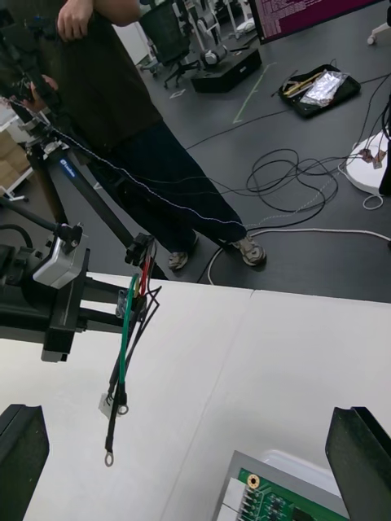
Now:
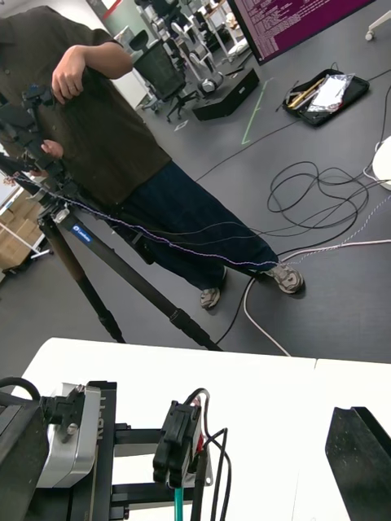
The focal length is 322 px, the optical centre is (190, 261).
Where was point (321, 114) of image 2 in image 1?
[312, 107]
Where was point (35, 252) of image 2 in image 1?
[9, 196]
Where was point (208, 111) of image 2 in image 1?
[206, 83]
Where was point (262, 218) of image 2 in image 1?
[239, 195]
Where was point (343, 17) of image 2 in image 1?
[343, 13]
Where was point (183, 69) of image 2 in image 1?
[189, 35]
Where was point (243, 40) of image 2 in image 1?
[252, 17]
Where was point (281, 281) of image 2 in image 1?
[245, 253]
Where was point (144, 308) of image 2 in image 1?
[114, 264]
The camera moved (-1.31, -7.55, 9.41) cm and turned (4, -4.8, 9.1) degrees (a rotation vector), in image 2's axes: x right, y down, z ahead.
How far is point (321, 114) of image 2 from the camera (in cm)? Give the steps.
In image 1: (312, 107)
Lens distortion: small
Corrected for the turn = (312, 107) rotated by (-4, 4.8, -9.1) degrees = (315, 110)
Disparity in x = 315 - 321 = -6 px, too small to triangulate
Estimated depth ≈ 218.3 cm
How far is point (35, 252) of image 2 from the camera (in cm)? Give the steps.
In image 1: (9, 196)
Lens distortion: small
Corrected for the turn = (9, 196) rotated by (-4, 4.8, -9.1) degrees = (38, 247)
Disparity in y = 247 - 252 = -5 px, too small to triangulate
Estimated depth ≈ 431.3 cm
